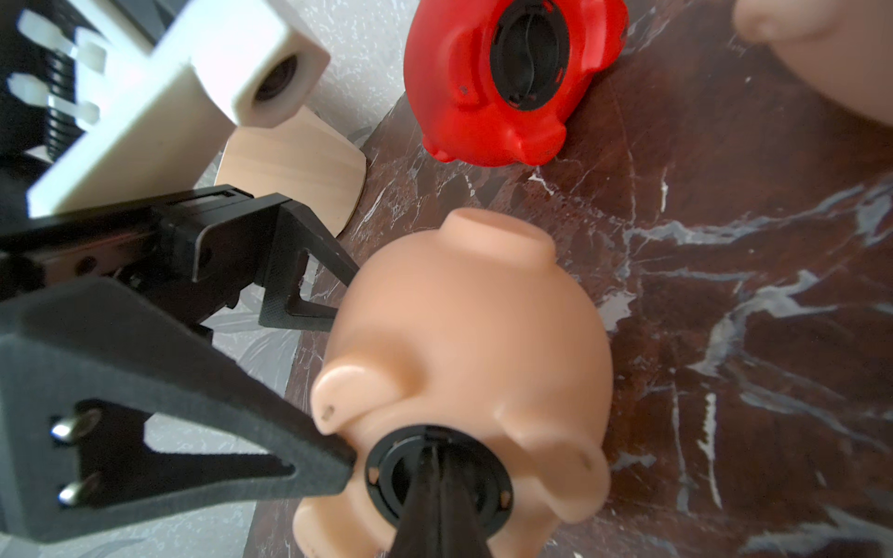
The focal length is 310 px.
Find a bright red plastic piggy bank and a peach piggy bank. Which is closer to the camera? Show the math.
Bright red plastic piggy bank: pixel (500, 61), depth ≈ 14.8 cm
Peach piggy bank: pixel (469, 340), depth ≈ 8.3 cm
Depths: 8.3 < 14.8
Closer: peach piggy bank
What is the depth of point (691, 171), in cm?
13.2
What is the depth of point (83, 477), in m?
0.07
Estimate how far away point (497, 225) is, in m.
0.10
